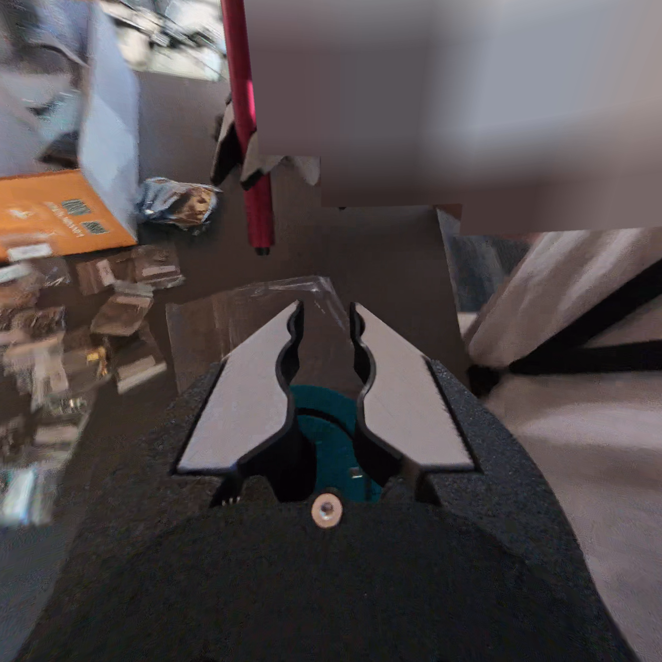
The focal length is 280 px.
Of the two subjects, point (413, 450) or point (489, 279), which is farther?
point (489, 279)

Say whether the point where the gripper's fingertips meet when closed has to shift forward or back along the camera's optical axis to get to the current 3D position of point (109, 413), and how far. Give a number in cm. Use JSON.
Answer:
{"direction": "forward", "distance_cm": 8.3}

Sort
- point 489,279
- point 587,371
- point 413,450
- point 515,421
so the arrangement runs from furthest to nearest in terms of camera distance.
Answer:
point 489,279
point 515,421
point 587,371
point 413,450

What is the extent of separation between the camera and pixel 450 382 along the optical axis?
86 mm

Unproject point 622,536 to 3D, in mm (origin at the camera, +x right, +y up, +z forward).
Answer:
(158, -112, 151)

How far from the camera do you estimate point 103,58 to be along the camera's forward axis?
31.7 cm

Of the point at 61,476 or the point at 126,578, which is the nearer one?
the point at 126,578

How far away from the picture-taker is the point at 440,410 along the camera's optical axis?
7.6 centimetres

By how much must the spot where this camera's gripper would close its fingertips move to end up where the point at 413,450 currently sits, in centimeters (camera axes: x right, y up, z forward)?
(2.0, -4.3, -8.6)

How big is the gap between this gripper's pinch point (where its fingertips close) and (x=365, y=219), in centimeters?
24.8

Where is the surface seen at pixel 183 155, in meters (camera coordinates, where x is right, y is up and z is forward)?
(-0.195, 0.232, 0.368)

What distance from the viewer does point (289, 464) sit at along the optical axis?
7.5 centimetres

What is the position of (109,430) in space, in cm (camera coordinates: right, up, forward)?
(-18.4, -8.2, 23.0)

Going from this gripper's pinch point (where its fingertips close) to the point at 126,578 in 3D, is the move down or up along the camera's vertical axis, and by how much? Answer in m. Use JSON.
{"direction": "down", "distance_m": 0.053}

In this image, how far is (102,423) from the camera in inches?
9.11

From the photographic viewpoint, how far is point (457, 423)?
0.073 meters

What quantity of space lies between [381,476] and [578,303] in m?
0.214

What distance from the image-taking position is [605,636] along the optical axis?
0.135ft

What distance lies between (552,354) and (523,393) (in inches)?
1.58

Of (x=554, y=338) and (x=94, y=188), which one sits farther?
(x=94, y=188)

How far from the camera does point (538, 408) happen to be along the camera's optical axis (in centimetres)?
21.8

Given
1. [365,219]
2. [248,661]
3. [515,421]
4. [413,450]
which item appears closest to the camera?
[248,661]

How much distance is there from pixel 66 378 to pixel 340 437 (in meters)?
0.240

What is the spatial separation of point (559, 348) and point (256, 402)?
23.4cm

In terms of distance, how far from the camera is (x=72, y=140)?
30.9cm

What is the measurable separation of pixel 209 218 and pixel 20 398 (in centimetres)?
23.6

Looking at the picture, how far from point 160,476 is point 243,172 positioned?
169mm
